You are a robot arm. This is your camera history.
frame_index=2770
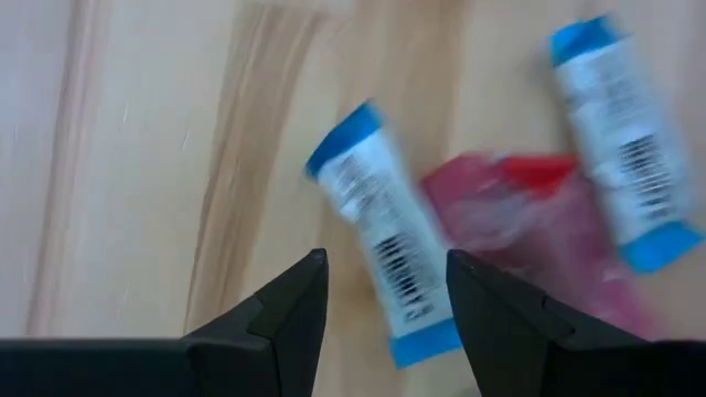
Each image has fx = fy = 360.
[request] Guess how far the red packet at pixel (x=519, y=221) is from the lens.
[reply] about 136 millimetres
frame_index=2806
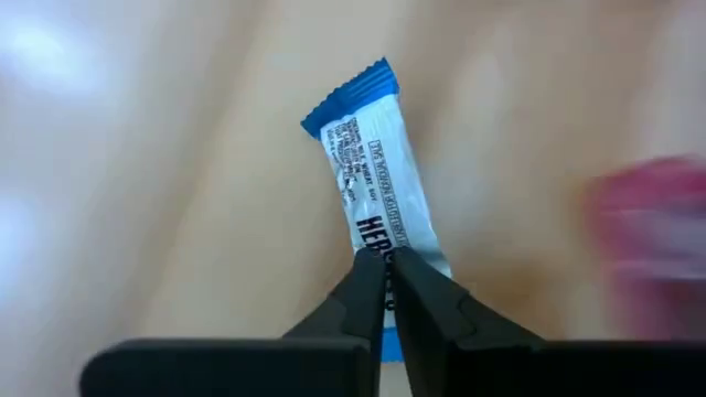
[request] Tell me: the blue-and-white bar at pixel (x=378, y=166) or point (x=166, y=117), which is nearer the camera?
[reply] the blue-and-white bar at pixel (x=378, y=166)
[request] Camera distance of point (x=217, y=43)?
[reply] about 123 millimetres
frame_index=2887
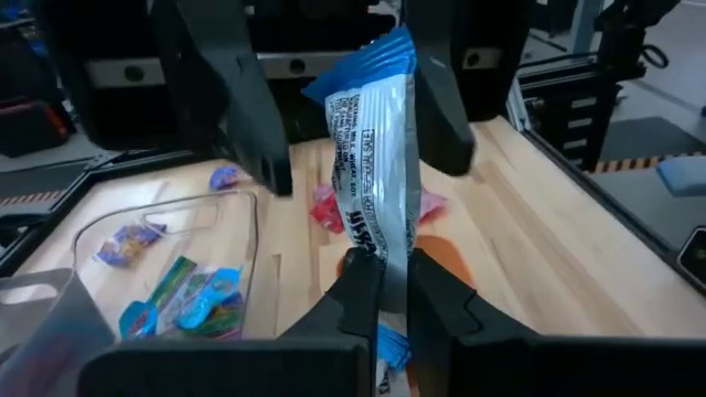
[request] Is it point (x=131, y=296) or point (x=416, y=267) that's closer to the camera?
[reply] point (x=416, y=267)
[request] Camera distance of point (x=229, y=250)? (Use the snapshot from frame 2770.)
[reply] about 133 millimetres
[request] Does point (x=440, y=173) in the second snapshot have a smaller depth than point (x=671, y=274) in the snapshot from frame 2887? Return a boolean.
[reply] true
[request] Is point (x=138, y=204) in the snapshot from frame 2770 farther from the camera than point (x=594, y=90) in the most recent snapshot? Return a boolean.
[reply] false
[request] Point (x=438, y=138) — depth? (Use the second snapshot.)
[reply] about 117 millimetres
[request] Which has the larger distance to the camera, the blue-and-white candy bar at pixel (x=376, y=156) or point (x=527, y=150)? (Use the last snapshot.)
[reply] point (x=527, y=150)
